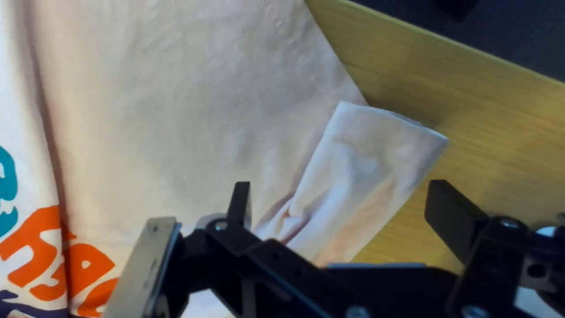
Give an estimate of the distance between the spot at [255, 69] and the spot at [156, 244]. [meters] 0.109
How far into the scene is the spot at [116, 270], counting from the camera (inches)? 8.7
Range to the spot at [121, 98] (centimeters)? 18.0
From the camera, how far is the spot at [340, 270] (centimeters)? 9.2
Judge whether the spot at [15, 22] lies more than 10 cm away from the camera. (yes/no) yes
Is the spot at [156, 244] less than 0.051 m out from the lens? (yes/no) no
